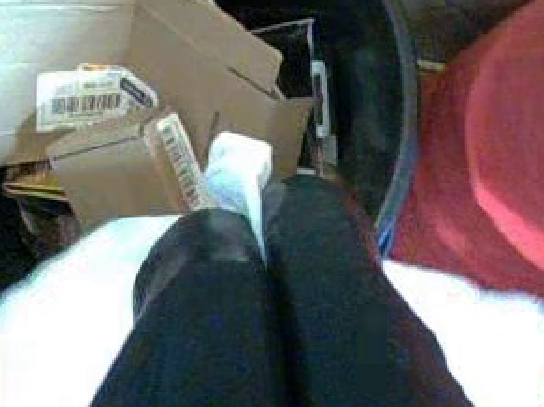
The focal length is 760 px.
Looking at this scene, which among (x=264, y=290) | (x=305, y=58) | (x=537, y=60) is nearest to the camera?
(x=264, y=290)

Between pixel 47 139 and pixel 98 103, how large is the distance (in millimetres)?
41

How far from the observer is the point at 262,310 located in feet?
0.22

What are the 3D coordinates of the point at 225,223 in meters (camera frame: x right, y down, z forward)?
(-0.005, 0.002, 0.081)

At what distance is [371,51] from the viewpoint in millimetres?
388

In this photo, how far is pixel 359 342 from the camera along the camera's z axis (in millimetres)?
63

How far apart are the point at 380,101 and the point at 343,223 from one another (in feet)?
1.03

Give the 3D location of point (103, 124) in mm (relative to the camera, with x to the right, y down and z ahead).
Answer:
(-105, -49, 464)

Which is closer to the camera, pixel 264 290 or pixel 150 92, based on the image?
pixel 264 290

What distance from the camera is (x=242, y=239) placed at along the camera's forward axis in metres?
0.08

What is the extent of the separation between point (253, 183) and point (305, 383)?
0.04 meters

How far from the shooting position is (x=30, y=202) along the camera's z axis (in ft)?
1.64

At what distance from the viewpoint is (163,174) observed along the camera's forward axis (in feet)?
1.45

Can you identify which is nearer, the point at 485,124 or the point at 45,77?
the point at 485,124

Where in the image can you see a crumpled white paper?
(73, 331)

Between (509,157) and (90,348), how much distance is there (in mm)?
262

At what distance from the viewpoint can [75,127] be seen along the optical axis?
47.8cm

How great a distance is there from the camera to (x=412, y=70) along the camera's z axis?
0.36 m
